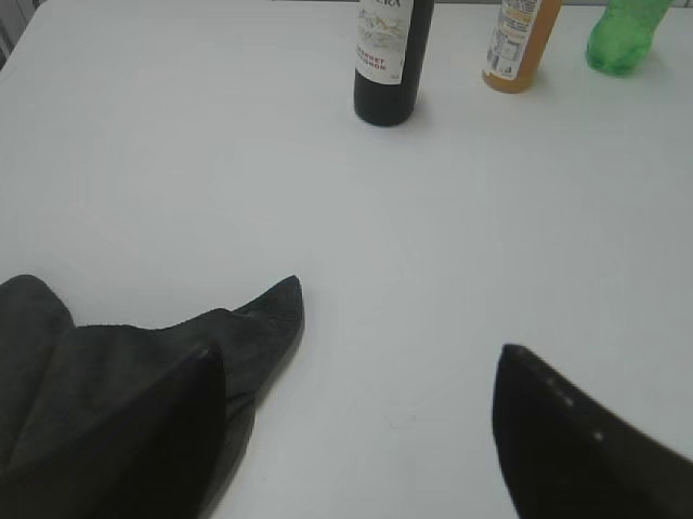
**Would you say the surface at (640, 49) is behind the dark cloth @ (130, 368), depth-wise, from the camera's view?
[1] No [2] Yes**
[2]

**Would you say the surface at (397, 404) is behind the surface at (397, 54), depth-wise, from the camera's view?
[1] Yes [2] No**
[2]

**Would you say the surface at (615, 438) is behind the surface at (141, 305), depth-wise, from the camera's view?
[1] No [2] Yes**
[1]

